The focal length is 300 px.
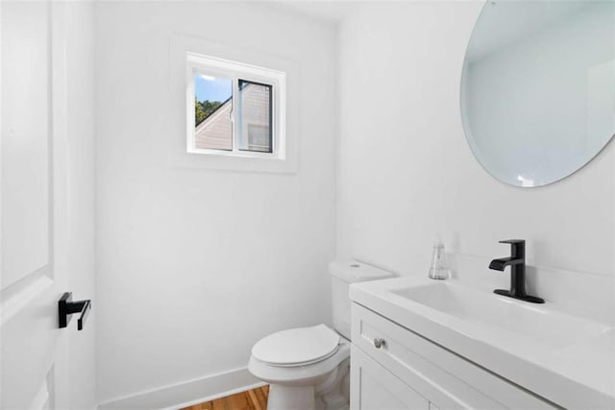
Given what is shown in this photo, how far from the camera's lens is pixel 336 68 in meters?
2.07

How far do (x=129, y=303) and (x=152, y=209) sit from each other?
504mm

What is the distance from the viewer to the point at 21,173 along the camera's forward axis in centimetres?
47

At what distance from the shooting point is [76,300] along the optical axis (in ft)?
3.56

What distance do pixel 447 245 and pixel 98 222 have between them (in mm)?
1660

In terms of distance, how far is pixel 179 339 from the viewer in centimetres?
165

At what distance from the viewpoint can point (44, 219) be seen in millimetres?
578

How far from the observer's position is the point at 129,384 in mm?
1545

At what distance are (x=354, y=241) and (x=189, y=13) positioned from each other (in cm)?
164

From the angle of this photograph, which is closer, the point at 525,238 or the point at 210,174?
the point at 525,238

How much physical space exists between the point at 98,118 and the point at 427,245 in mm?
1715

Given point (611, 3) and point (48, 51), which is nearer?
point (48, 51)

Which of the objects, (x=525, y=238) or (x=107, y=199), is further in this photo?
(x=107, y=199)

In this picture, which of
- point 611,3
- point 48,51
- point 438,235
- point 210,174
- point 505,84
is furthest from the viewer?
point 210,174

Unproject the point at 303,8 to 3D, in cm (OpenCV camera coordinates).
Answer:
(-3, -125, 187)

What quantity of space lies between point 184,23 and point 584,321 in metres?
2.13

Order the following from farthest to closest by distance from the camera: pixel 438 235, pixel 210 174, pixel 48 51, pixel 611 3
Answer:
pixel 210 174, pixel 438 235, pixel 611 3, pixel 48 51

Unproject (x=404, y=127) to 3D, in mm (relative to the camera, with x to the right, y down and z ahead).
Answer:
(486, -392, 1490)

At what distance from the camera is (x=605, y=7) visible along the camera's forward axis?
821 mm

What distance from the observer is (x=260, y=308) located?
186cm

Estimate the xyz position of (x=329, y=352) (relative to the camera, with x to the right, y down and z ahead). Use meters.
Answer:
(0.10, 0.70, 1.40)

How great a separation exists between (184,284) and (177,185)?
0.56m

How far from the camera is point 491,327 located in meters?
0.74
